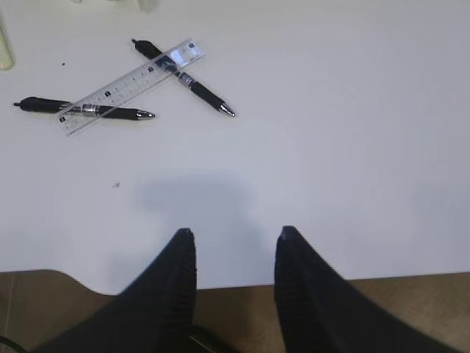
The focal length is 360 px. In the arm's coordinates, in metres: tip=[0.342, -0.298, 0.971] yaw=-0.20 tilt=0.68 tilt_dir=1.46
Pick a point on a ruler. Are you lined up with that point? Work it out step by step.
Ruler: at (149, 75)
Where the gripper would land if lowered vertically: (245, 247)
Gap right in the picture ≈ -0.095 m
Gap up in the picture ≈ 0.172 m
Picture right, in the arm's axes = (cos(yaw), sin(yaw)) = (cos(-0.20), sin(-0.20)) = (0.980, -0.199)
Picture up, in the arm's axes = (-sin(yaw), cos(yaw)) = (0.199, 0.980)
Move = gap right * picture right + gap up * picture up = -0.095 * (0.980, -0.199) + 0.172 * (0.199, 0.980) = (-0.059, 0.187) m
New position = tip + move = (0.342, -0.298) + (-0.059, 0.187) = (0.283, -0.111) m
Length of the move = sqrt((-0.059)^2 + 0.187^2) = 0.196 m
Lined up (within 0.02 m)? 0.196 >= 0.02, so no
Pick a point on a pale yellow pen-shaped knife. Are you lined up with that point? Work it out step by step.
Pale yellow pen-shaped knife: at (5, 58)
Where the gripper would land if lowered vertically: (245, 247)
Gap right in the picture ≈ -0.258 m
Gap up in the picture ≈ 0.204 m
Picture right, in the arm's axes = (cos(yaw), sin(yaw)) = (cos(-0.20), sin(-0.20)) = (0.980, -0.199)
Picture up, in the arm's axes = (-sin(yaw), cos(yaw)) = (0.199, 0.980)
Move = gap right * picture right + gap up * picture up = -0.258 * (0.980, -0.199) + 0.204 * (0.199, 0.980) = (-0.212, 0.251) m
New position = tip + move = (0.342, -0.298) + (-0.212, 0.251) = (0.130, -0.047) m
Length of the move = sqrt((-0.212)^2 + 0.251^2) = 0.329 m
Lined up (within 0.02 m)? 0.329 >= 0.02, so no
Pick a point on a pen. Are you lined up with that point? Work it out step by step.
Pen: at (144, 47)
Where the gripper would land if lowered vertically: (245, 247)
Gap right in the picture ≈ -0.104 m
Gap up in the picture ≈ 0.207 m
Picture right, in the arm's axes = (cos(yaw), sin(yaw)) = (cos(-0.20), sin(-0.20)) = (0.980, -0.199)
Picture up, in the arm's axes = (-sin(yaw), cos(yaw)) = (0.199, 0.980)
Move = gap right * picture right + gap up * picture up = -0.104 * (0.980, -0.199) + 0.207 * (0.199, 0.980) = (-0.061, 0.224) m
New position = tip + move = (0.342, -0.298) + (-0.061, 0.224) = (0.281, -0.074) m
Length of the move = sqrt((-0.061)^2 + 0.224^2) = 0.232 m
Lined up (within 0.02 m)? 0.232 >= 0.02, so no
